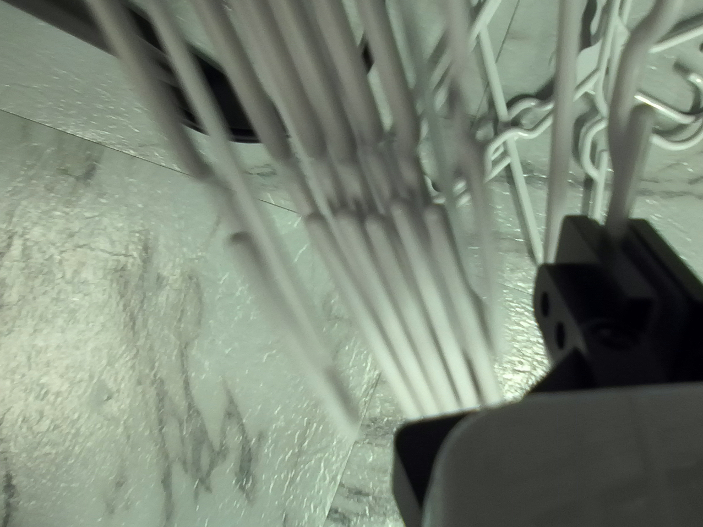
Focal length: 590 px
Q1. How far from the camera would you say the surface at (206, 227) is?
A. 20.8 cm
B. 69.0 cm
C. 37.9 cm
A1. C

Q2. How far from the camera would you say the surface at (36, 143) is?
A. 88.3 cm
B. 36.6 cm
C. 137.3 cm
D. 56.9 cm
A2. B

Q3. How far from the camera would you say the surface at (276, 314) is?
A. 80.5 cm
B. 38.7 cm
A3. B

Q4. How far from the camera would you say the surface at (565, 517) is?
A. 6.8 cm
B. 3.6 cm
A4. A

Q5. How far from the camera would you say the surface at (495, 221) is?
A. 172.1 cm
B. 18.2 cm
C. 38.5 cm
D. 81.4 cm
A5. C

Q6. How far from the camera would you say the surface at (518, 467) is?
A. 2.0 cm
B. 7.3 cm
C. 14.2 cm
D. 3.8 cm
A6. B

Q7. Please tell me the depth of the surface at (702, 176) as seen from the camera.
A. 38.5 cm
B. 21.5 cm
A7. A

